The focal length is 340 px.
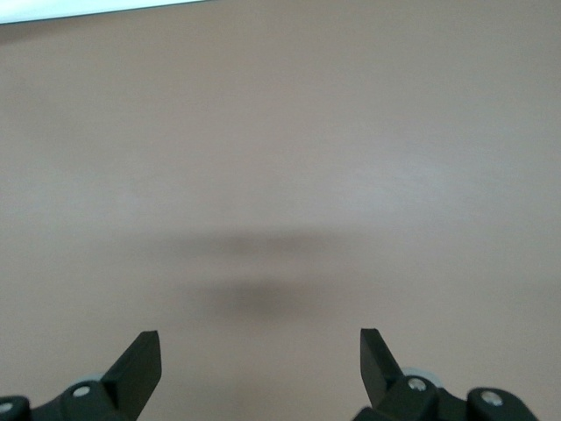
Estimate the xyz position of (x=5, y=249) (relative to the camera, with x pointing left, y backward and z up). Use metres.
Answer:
(0.410, -0.498, -0.056)

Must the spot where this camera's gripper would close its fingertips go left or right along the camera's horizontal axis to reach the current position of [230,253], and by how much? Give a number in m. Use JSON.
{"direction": "left", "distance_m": 0.058}

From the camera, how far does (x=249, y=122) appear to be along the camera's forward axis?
43.8cm

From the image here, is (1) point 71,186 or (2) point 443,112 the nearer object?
(2) point 443,112

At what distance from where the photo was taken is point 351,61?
0.422 meters

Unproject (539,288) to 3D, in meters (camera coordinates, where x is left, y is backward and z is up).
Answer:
(-0.291, -0.381, -0.086)

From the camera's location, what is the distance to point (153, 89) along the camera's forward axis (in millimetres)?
462

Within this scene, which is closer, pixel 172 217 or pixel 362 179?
pixel 362 179

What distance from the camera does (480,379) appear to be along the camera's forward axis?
15.34 inches

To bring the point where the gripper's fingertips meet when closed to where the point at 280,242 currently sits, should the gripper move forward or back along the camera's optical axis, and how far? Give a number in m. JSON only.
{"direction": "forward", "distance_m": 0.269}

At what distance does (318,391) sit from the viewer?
1.389 feet

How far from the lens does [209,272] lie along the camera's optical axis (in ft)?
1.469

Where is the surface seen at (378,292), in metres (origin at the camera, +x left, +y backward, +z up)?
(-0.116, -0.412, -0.098)

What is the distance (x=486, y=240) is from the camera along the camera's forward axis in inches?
15.39

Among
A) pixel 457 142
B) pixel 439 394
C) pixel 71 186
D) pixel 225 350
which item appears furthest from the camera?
pixel 71 186

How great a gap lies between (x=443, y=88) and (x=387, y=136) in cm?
8.8

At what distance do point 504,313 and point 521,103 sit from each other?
9.58 inches

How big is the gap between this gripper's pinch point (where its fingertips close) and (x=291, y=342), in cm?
28.8

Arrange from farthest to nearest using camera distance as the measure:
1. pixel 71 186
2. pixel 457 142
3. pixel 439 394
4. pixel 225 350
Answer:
pixel 71 186 → pixel 225 350 → pixel 457 142 → pixel 439 394

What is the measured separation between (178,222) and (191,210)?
2.4cm

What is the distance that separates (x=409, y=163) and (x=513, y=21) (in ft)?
0.679

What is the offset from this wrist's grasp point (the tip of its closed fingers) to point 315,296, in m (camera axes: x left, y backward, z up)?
(-0.052, -0.262, -0.046)

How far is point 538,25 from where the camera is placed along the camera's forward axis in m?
0.394

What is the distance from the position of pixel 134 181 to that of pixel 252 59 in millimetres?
229

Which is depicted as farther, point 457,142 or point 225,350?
point 225,350

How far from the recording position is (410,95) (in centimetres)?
40.9

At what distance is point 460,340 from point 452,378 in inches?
1.79
